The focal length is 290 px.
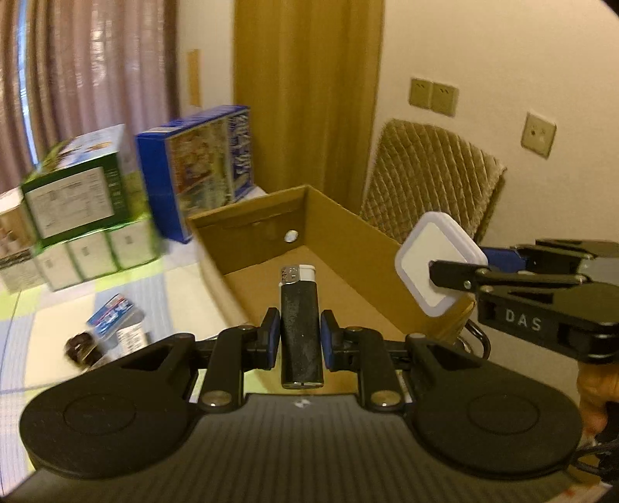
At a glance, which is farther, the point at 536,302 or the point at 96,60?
the point at 96,60

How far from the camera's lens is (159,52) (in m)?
1.041

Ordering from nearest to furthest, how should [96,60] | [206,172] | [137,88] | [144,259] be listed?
1. [144,259]
2. [206,172]
3. [96,60]
4. [137,88]

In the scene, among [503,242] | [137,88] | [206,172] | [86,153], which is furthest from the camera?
[137,88]

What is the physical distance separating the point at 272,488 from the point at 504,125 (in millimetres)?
817

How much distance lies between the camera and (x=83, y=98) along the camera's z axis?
95.1cm

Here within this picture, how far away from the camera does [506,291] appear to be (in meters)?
0.115

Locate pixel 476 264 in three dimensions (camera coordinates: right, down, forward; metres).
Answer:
(0.113, 0.012, 0.162)

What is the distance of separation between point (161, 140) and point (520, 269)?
521 millimetres

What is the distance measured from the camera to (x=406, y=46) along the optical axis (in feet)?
2.322

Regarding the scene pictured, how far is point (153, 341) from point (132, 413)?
0.388 metres

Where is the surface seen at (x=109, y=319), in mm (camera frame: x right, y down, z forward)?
(-290, 111, 355)

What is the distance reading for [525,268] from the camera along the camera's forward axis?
0.156 m

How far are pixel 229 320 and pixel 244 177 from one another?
447 millimetres

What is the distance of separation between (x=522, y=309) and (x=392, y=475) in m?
0.108

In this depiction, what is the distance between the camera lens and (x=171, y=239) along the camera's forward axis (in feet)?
1.882

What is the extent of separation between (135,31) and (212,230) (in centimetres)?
130.8

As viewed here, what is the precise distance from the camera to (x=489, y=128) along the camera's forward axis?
0.600 m

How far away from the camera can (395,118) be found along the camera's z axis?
0.863 m

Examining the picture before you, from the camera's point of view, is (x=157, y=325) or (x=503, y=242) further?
(x=503, y=242)

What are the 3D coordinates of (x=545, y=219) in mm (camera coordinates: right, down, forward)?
(616, -67, 534)

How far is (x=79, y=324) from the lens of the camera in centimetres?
37.2

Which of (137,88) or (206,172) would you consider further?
(137,88)
